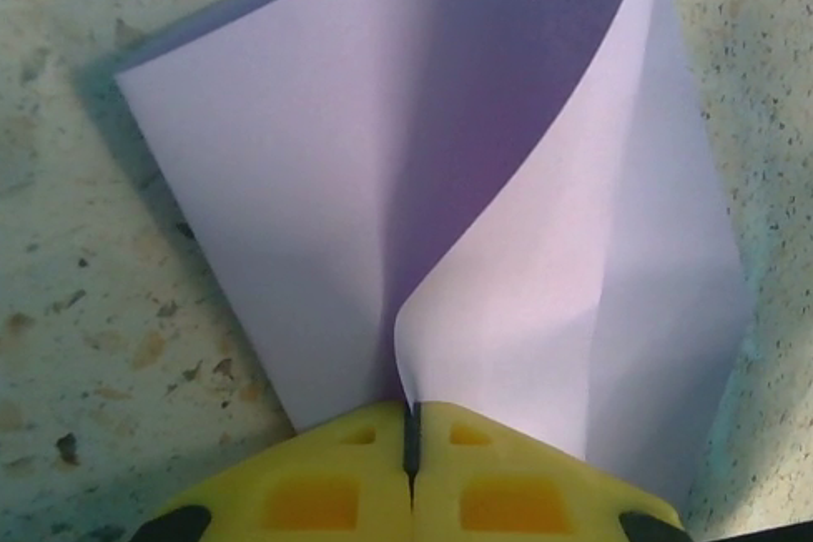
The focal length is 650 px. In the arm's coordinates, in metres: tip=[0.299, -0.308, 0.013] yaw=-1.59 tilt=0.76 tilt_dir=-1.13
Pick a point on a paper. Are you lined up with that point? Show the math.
Paper: pixel (428, 143)
Where the gripper would land if lowered vertically: (399, 429)
Gap right in the image: about 0.003 m
Gap up in the image: about 0.042 m
Image right, in the arm's axes = (cos(yaw), sin(yaw)) = (cos(-1.59), sin(-1.59)) = (-0.019, -1.000)
Image up, in the arm's axes = (-sin(yaw), cos(yaw)) = (1.000, -0.019)
Move = gap right * image right + gap up * image up = 0.003 * (-0.019, -1.000) + 0.042 * (1.000, -0.019) = (0.042, -0.004) m
Target = tip + move = (0.299, -0.308) + (0.042, -0.004) = (0.341, -0.312) m
Distance to move = sqrt(0.042^2 + (-0.004)^2) = 0.042 m
Lined up (within 0.02 m)? 0.042 >= 0.02, so no
